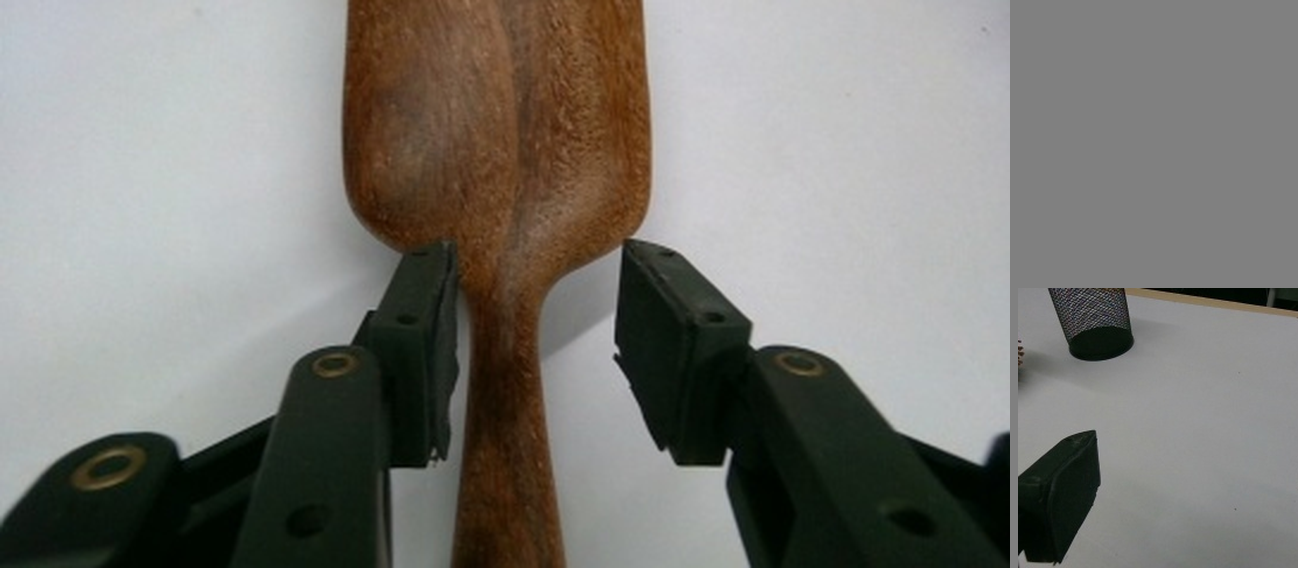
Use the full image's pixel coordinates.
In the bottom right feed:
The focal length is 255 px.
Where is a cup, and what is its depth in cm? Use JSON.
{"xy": [1092, 320], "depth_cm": 27.2}
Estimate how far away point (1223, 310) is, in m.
0.40
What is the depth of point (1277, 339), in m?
0.32
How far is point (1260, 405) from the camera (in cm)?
23.6
